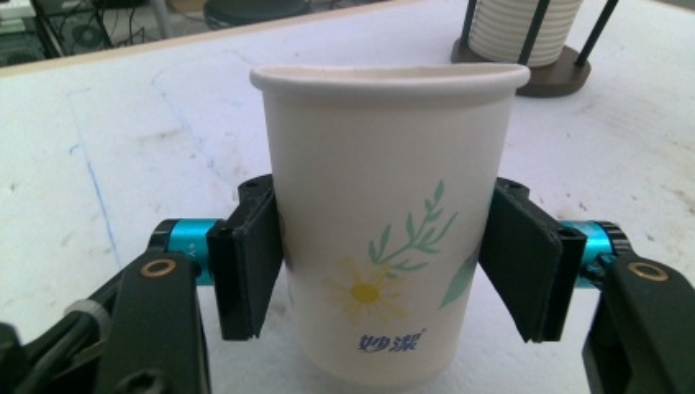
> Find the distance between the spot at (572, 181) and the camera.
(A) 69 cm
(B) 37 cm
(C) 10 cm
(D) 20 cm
D
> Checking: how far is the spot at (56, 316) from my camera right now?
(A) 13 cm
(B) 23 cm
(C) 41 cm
A
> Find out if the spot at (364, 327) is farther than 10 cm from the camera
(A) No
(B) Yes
A
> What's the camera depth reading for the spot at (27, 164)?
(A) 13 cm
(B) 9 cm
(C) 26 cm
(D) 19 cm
D
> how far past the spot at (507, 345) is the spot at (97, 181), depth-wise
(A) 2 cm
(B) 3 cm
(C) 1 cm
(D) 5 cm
D
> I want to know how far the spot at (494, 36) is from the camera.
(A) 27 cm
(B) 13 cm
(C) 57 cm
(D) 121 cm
A
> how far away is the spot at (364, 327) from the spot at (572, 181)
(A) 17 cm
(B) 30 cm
A
